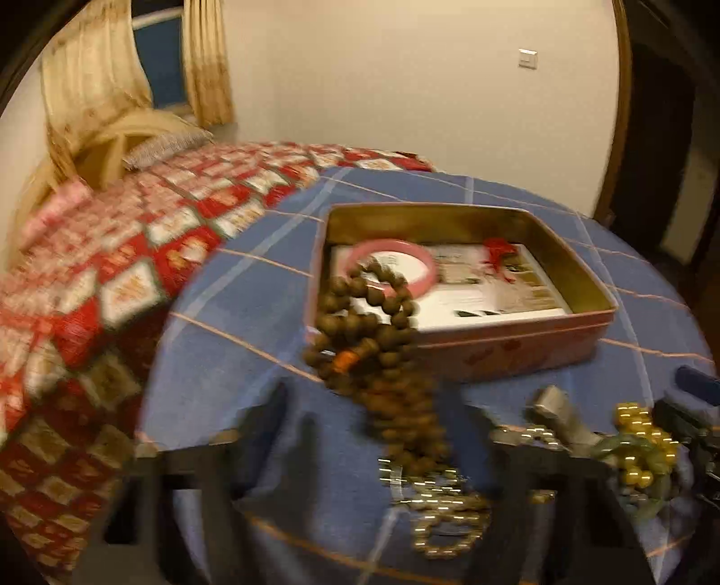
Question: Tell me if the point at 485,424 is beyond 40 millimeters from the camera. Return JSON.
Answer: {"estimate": true}

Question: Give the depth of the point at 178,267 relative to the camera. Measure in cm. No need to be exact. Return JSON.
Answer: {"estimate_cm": 28}

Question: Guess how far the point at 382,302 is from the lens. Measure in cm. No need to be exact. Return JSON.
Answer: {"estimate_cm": 11}

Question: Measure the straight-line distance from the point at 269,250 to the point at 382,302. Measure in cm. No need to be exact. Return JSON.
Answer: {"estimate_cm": 19}

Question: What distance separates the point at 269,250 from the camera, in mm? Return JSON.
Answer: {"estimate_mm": 256}

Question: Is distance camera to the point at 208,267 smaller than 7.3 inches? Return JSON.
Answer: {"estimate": false}

